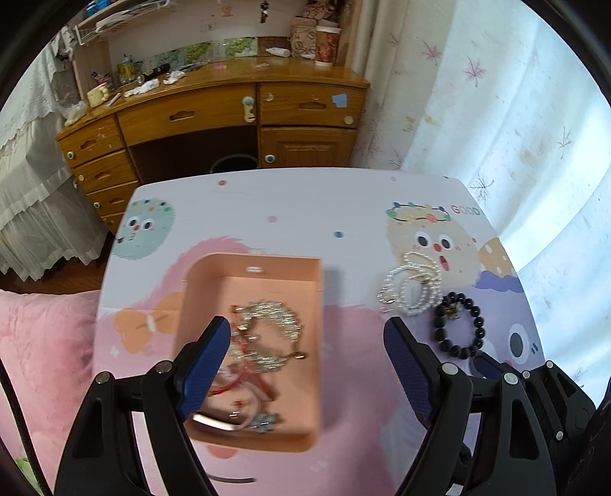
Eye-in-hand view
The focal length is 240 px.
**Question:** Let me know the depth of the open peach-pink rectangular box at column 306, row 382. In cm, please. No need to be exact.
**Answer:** Looks like 20 centimeters.

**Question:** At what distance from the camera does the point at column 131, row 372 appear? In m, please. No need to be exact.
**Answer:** The depth is 0.18 meters.

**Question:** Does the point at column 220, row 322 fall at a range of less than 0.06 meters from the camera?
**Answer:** No

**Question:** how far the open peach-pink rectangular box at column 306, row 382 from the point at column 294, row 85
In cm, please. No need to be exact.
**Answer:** Straight line: 72 centimeters.

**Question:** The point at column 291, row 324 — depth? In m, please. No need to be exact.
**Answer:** Looks like 0.23 meters.

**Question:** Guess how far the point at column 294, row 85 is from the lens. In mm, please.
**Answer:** I'd say 555 millimeters.

